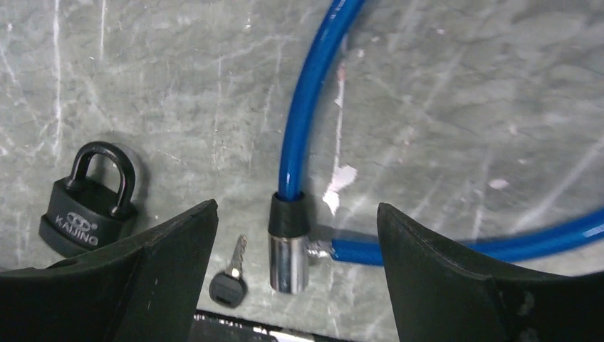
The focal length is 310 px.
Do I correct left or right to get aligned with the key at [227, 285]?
left
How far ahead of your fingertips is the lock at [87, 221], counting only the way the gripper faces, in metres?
0.020 m
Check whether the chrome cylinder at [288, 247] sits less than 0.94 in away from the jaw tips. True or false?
false
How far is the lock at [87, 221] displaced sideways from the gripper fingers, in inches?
left 5.4 in
